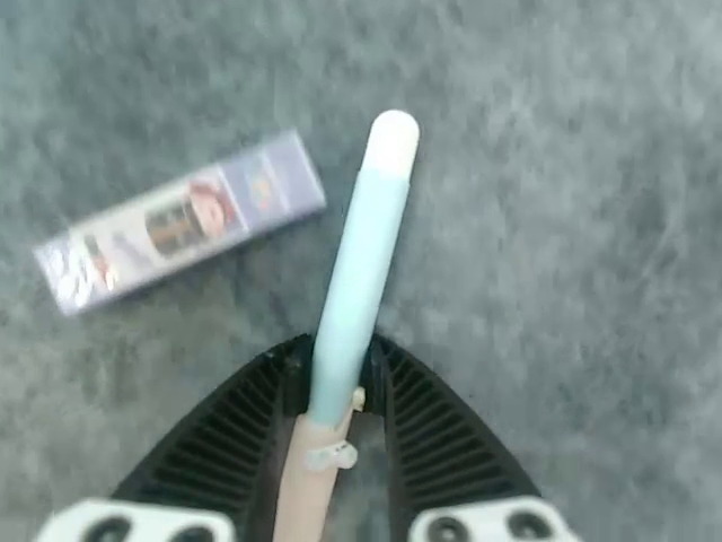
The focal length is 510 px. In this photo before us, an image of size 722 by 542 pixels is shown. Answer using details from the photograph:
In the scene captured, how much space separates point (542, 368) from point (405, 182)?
54mm

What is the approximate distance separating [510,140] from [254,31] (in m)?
0.065

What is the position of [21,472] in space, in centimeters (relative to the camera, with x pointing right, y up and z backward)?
(-8.1, -4.6, -11.7)

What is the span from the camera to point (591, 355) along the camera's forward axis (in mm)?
120

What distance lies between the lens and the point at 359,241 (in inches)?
4.51

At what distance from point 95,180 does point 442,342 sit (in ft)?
0.291

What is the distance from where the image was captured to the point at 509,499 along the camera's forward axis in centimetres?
8.3

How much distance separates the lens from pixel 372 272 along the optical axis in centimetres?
11.5

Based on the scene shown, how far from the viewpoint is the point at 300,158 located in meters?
0.114

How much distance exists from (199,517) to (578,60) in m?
0.123

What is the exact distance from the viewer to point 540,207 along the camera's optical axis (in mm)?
120

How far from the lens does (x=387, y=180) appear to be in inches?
4.45

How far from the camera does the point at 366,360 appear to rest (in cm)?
11.6

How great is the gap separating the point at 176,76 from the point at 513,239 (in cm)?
8.7

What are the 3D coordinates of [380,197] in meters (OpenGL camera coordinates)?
(0.002, 0.017, -0.113)

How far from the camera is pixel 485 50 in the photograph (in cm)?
12.0

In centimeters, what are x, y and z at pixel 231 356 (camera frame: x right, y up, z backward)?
(-3.2, -2.0, -11.8)

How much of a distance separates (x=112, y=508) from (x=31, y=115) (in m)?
0.092
